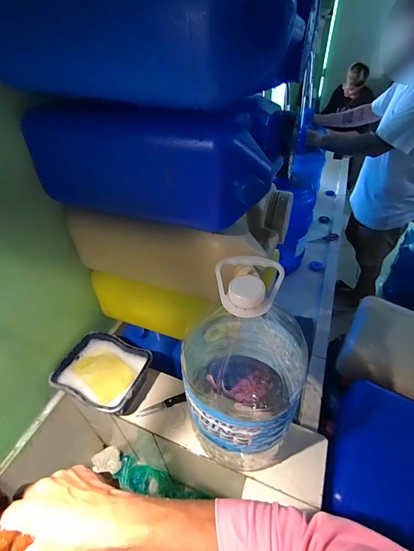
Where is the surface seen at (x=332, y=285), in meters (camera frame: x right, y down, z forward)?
(0.525, 0.043, 1.198)

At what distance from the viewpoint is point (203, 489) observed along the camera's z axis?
0.838m

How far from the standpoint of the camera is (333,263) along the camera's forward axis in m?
1.271

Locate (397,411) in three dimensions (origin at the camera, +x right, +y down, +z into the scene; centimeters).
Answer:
(48.4, 34.7, 72.7)

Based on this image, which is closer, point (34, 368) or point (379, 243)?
point (34, 368)

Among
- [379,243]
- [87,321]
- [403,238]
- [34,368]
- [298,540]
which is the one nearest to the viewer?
[298,540]

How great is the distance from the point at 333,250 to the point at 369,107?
0.817 meters

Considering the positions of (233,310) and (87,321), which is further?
(87,321)

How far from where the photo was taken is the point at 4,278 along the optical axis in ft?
1.937

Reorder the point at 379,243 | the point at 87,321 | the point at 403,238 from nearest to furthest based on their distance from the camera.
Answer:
the point at 87,321, the point at 379,243, the point at 403,238

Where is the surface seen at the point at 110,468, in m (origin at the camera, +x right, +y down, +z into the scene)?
(-0.290, 0.582, 0.863)

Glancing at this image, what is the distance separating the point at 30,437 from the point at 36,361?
175 mm

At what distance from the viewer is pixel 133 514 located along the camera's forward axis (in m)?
0.304

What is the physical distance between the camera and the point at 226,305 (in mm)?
368

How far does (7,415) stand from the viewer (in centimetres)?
61.9

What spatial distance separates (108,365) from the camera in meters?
0.706

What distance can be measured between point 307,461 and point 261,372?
0.656 feet

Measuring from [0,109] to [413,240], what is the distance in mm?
2397

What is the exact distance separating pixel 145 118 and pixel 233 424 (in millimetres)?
466

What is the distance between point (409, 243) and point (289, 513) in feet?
7.336

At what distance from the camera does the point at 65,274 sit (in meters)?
0.719

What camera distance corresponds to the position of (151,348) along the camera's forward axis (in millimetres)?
806

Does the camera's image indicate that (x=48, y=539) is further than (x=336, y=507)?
No
